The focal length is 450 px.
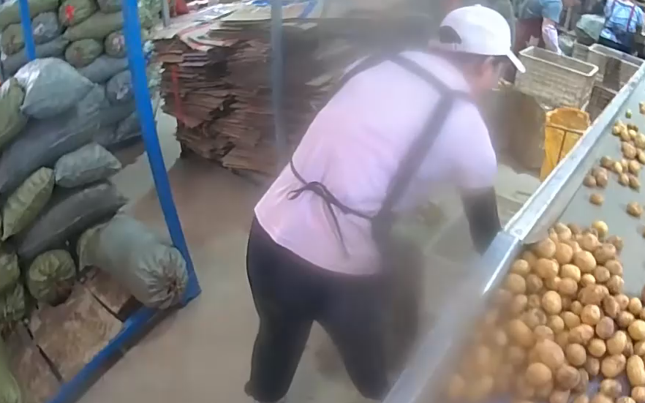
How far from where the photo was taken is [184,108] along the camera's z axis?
2802 millimetres

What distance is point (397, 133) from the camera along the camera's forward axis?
0.978m

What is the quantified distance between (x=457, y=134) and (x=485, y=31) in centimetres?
28.0

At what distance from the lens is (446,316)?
747mm

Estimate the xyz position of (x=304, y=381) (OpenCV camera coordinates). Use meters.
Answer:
(-0.091, 0.704, 1.700)

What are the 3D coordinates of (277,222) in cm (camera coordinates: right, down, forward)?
(-10.5, 4.6, 104.5)

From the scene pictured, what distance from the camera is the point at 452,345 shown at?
720mm

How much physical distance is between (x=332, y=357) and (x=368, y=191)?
104.5 cm

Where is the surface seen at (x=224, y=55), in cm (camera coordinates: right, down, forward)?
(-57.0, -80.9, 238.4)

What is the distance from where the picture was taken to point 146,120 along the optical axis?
1.638 metres

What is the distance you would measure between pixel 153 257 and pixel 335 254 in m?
1.156

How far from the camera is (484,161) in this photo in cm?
102.4

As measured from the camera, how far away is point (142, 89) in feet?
5.183

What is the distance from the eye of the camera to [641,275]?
778 millimetres

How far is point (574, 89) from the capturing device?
8.802ft
